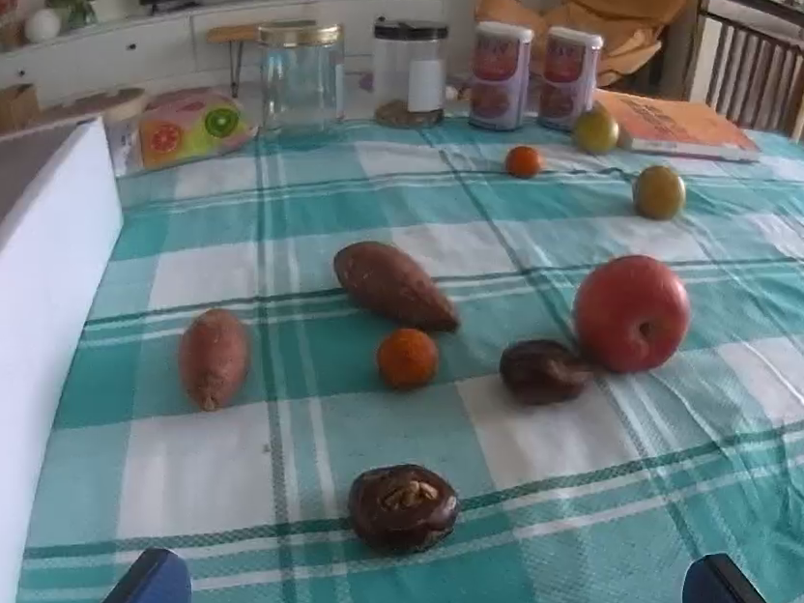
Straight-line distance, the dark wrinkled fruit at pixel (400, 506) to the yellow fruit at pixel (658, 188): 384 mm.
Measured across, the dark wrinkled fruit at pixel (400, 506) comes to 45 mm.
